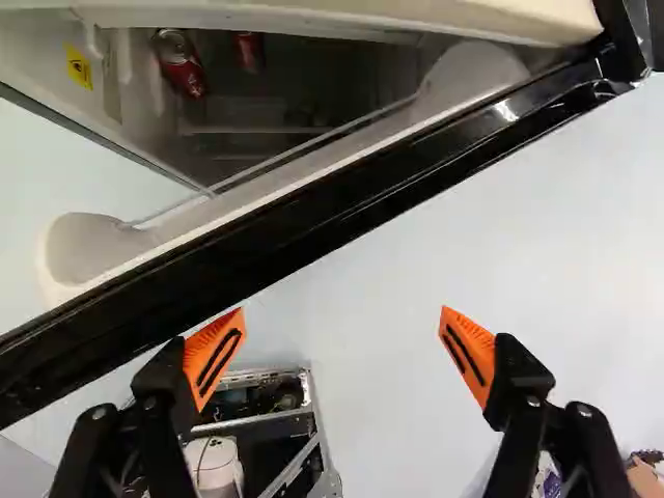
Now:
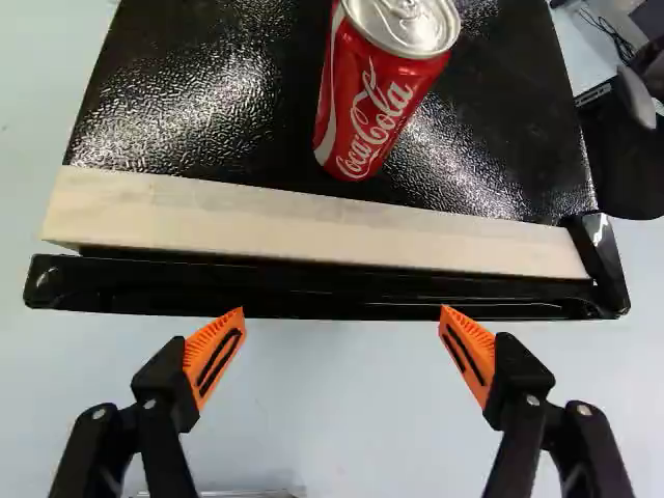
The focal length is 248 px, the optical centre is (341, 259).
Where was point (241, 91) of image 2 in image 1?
out of view
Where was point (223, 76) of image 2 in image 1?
out of view
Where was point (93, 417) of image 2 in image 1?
on the gripper
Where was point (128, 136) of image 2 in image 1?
out of view
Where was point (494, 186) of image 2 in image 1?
out of view
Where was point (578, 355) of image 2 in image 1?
[573, 234]
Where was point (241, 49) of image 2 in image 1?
out of view
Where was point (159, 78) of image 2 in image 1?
out of view
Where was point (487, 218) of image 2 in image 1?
out of view
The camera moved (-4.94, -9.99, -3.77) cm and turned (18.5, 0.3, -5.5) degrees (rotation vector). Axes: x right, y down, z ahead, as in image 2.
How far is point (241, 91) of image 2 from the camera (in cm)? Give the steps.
Match in image 1: out of view, so can't triangulate
Depth: about 18.8 cm
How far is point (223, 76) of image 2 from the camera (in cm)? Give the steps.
Match in image 1: out of view, so can't triangulate
Depth: about 18.7 cm
